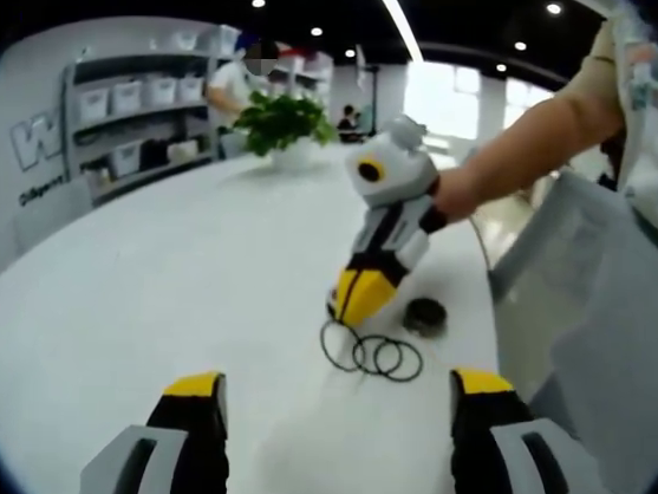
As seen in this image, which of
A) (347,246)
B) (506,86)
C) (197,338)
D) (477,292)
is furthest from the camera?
(506,86)

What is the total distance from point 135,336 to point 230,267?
159mm

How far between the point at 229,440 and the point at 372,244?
204 mm

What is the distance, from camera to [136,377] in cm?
15.8

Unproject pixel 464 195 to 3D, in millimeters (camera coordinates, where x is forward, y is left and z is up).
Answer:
(234, -143, 56)

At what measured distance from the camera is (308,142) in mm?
814

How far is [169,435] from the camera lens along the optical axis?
0.166ft

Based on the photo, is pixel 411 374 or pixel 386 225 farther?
pixel 386 225

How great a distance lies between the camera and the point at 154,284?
11.23 inches

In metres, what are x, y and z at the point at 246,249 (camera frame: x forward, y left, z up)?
(0.365, 0.125, -0.004)

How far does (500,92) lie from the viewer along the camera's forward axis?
3.435 meters

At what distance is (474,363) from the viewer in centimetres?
18.2

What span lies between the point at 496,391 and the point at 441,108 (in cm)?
536.8

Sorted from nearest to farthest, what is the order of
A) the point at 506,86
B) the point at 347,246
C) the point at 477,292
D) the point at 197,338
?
the point at 197,338 → the point at 477,292 → the point at 347,246 → the point at 506,86

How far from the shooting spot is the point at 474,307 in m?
0.247

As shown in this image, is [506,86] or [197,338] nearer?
[197,338]

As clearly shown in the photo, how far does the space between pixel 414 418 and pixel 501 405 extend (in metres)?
0.106

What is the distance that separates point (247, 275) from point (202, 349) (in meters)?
0.121

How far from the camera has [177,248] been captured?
0.373 m

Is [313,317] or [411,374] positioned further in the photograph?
[313,317]

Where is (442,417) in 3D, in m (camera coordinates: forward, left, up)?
(0.141, -0.084, -0.126)

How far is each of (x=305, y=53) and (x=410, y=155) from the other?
428.0 cm

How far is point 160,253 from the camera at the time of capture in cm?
35.9
